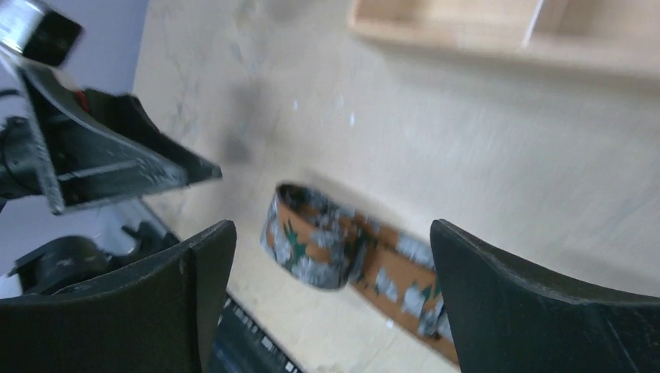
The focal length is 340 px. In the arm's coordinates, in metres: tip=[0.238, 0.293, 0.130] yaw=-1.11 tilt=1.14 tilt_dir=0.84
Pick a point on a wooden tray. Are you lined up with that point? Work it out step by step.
Wooden tray: pixel (595, 34)
Going straight down, the gripper lands at: (435, 227)
Gap right in the image ≈ 0.097 m
Gap up in the image ≈ 0.100 m
Image right, in the arm's axes = (cos(yaw), sin(yaw)) = (cos(-1.11), sin(-1.11)) = (0.445, -0.896)
Image up, in the arm's axes = (-sin(yaw), cos(yaw)) = (0.896, 0.445)
Move = gap right × image right + gap up × image up = 0.097 × (0.445, -0.896) + 0.100 × (0.896, 0.445) = (0.133, -0.042) m
New position = tip + move = (0.238, 0.293) + (0.133, -0.042) = (0.371, 0.251) m
Length of the move = √(0.133² + (-0.042)²) = 0.139 m
Lined up (within 0.02 m)? 0.139 ≥ 0.02, so no
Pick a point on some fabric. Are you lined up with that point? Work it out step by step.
Fabric: pixel (333, 245)
Going straight down, the gripper lands at: (435, 227)
Gap right in the image ≈ -0.054 m
Gap up in the image ≈ -0.012 m
Image right, in the arm's axes = (cos(yaw), sin(yaw)) = (cos(-1.11), sin(-1.11)) = (0.445, -0.896)
Image up, in the arm's axes = (-sin(yaw), cos(yaw)) = (0.896, 0.445)
Move = gap right × image right + gap up × image up = -0.054 × (0.445, -0.896) + (-0.012) × (0.896, 0.445) = (-0.035, 0.043) m
New position = tip + move = (0.238, 0.293) + (-0.035, 0.043) = (0.203, 0.336) m
Length of the move = √((-0.035)² + 0.043²) = 0.055 m
Lined up (within 0.02 m)? 0.055 ≥ 0.02, so no
